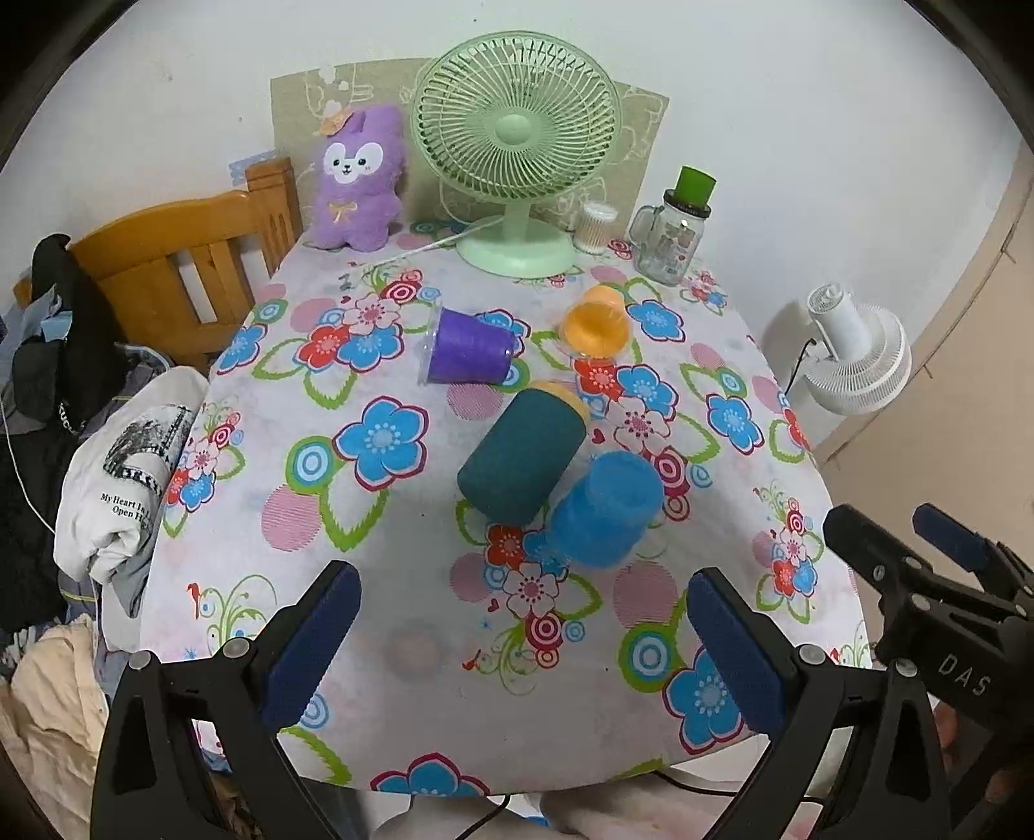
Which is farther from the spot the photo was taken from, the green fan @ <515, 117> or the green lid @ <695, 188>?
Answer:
green lid
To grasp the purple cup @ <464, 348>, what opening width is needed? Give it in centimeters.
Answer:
8
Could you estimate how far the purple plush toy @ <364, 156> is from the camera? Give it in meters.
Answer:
0.40
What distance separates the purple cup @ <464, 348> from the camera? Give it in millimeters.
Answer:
337
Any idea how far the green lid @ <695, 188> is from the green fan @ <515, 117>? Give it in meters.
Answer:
0.29
